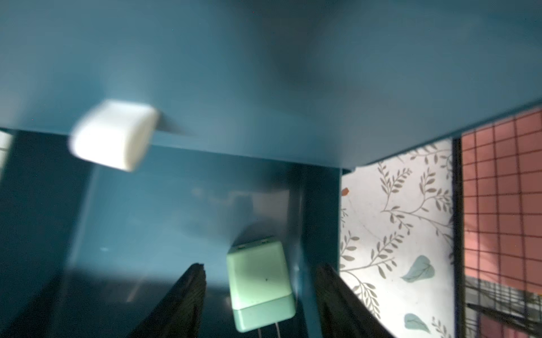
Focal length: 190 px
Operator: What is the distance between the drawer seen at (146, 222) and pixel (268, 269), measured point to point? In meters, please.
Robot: I'd say 0.102 m.
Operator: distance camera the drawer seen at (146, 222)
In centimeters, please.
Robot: The drawer seen at (146, 222) sits about 15.0 cm away.
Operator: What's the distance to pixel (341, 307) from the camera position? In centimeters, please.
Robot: Pixel (341, 307) sits about 7.3 cm away.
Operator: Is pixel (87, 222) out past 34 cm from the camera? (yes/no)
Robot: No
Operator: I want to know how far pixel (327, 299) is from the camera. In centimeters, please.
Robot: Pixel (327, 299) sits about 8.6 cm away.
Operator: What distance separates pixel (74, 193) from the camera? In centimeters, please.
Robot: The depth is 14.2 cm.
